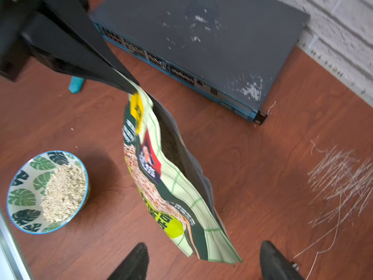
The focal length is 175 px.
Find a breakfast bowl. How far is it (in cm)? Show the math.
Pixel: (23, 196)
Edges: (21, 166), (72, 217)
Apparent size = √((72 - 21)² + (217 - 166)²) = 72 px
Physical size ≈ 11.8 cm
Depth = focal length × physical size / apparent size = 175 × 11.8 / 72 = 28.7 cm
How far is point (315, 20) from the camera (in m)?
0.412
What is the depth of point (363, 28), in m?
0.359
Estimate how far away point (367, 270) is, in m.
0.302
